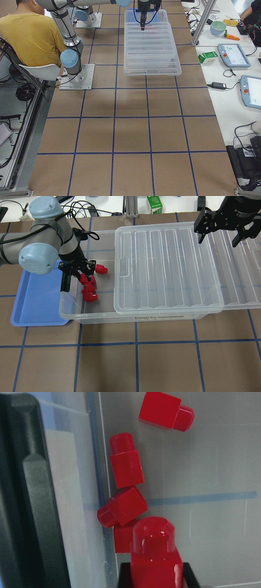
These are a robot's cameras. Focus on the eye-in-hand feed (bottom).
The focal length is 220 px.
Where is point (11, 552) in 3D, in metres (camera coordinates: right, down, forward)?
(-0.059, 0.031, 0.113)

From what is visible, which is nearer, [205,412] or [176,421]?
[176,421]

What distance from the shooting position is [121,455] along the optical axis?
0.245m

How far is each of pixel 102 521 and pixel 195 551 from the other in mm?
141

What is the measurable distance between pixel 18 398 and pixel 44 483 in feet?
0.134

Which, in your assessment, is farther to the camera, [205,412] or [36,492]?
[205,412]

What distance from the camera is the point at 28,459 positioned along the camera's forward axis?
110 mm

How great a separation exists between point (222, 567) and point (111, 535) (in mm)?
164

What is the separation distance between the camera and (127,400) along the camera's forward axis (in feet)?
0.878

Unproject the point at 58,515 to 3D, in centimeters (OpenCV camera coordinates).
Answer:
(-3.9, 1.3, 12.1)

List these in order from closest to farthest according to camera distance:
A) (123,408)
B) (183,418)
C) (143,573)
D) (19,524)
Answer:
(19,524), (143,573), (183,418), (123,408)

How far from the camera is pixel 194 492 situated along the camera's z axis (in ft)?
0.956

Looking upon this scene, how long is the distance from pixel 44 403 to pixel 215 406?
201mm

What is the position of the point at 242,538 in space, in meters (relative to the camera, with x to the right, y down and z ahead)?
(0.155, 0.067, 0.306)

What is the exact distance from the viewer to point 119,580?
13.1 cm

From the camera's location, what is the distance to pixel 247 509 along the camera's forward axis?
298 mm

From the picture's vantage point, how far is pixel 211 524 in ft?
0.987

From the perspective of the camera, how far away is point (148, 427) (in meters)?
0.274

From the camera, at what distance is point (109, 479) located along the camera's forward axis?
282 mm

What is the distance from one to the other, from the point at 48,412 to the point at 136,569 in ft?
0.698

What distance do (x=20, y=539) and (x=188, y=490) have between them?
22.2 centimetres

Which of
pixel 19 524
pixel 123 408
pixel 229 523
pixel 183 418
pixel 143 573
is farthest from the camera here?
pixel 229 523

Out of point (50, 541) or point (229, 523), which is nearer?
point (50, 541)
